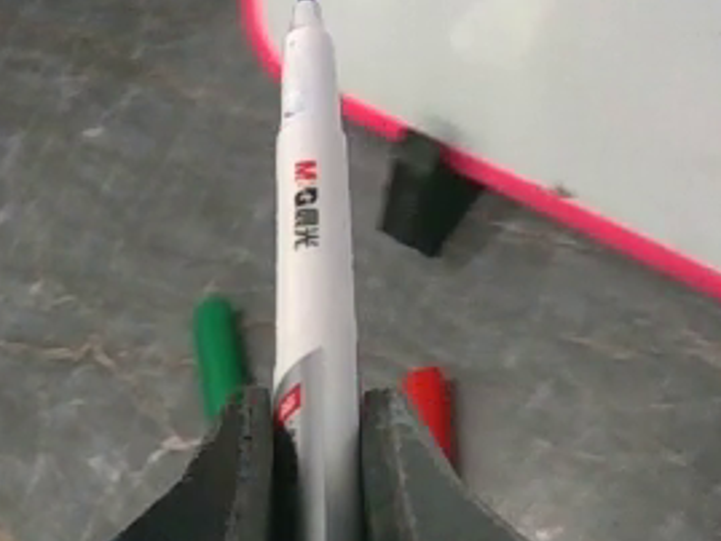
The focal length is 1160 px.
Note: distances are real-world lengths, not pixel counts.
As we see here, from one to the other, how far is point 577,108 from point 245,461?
0.191m

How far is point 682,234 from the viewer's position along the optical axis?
27.4 cm

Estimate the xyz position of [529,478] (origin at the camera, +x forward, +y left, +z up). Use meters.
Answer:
(0.296, -0.043, -0.053)

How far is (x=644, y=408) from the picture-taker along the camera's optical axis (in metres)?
0.291

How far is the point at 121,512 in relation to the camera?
338 millimetres

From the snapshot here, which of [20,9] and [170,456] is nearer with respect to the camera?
[170,456]

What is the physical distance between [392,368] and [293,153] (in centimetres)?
17.3

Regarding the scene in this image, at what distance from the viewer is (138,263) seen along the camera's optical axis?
14.64 inches

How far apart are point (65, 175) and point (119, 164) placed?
2.2cm

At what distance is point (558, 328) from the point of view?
309 mm

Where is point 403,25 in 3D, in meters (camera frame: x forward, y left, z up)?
(0.312, -0.011, 0.066)

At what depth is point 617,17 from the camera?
0.266 m

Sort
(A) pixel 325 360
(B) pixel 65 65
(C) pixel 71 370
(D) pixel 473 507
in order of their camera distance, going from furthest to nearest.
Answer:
1. (B) pixel 65 65
2. (C) pixel 71 370
3. (A) pixel 325 360
4. (D) pixel 473 507

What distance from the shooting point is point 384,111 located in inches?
12.86

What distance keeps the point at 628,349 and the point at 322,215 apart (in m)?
0.170

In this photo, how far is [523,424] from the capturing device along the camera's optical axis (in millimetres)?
302

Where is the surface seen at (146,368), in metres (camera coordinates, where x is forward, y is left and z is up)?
(0.354, 0.066, -0.030)

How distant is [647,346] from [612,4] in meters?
0.088

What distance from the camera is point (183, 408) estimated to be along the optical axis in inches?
13.52

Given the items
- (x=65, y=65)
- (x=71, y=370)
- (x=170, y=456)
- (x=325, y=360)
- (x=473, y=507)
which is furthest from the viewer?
(x=65, y=65)

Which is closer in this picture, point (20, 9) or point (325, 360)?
point (325, 360)

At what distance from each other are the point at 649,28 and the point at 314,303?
0.153m

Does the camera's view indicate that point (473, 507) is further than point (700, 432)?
No
